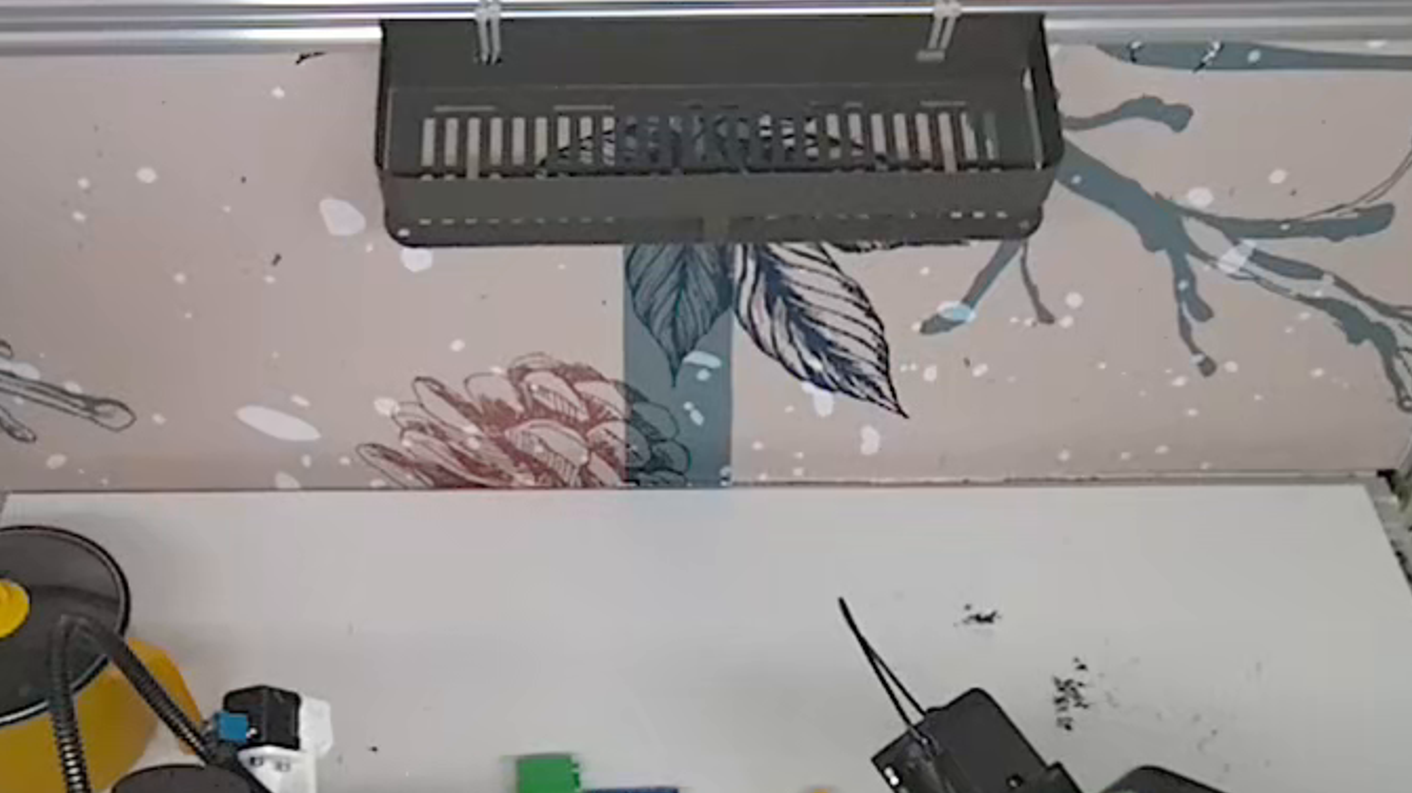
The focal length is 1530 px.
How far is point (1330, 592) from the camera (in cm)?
118.8
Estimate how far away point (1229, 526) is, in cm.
122.0
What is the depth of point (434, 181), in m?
0.944
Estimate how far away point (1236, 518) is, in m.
1.226
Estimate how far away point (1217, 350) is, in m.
1.185
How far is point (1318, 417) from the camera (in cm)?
121.9
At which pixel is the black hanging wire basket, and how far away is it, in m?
(937, 125), 0.954 m
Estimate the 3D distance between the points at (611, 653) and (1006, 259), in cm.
41.3
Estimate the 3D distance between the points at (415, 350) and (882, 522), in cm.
40.1
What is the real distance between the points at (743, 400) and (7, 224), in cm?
56.2
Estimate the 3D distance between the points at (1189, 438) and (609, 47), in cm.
59.1
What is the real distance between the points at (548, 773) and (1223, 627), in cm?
53.1
